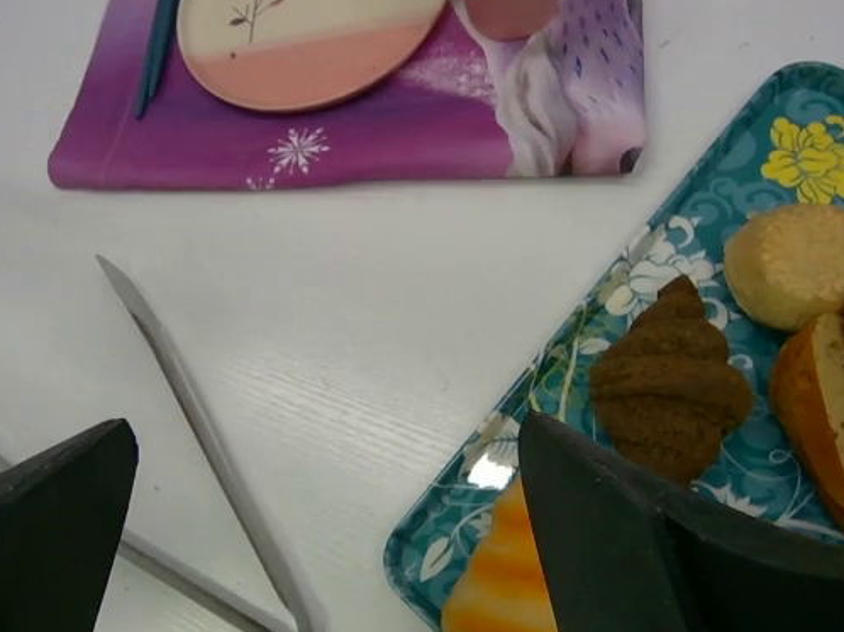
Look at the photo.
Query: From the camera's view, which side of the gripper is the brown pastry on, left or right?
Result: Right.
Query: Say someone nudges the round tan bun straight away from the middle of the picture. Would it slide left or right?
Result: Right.
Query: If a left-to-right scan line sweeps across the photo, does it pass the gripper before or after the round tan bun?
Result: Before.
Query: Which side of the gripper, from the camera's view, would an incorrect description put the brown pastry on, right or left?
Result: Left.
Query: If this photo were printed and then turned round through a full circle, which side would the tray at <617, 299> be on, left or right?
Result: Right.
